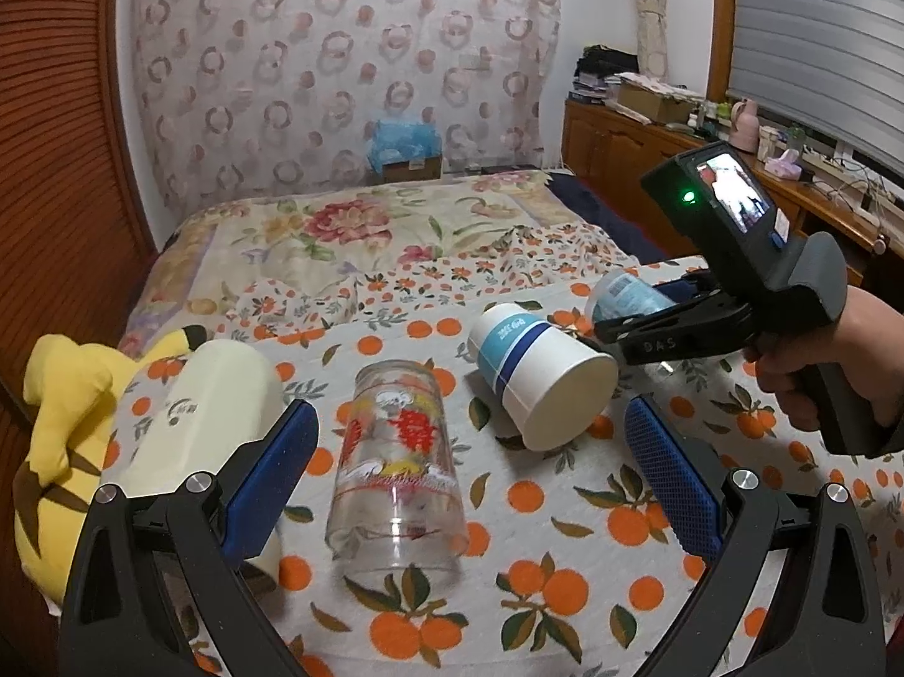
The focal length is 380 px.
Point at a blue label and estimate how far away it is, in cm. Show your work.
Position in the image: (509, 331)
Endpoints: (484, 378), (529, 313)
Apparent span = √((529 - 484)² + (378 - 313)²) = 79 px
Actual span ≈ 5.1 cm
Depth = focal length × actual span / apparent span = 380 × 5.1 / 79 = 24.5 cm
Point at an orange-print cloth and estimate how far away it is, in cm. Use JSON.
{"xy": [574, 570], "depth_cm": 15.8}
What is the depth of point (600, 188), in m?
1.97
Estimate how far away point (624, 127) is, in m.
1.66
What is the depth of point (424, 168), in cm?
181.1
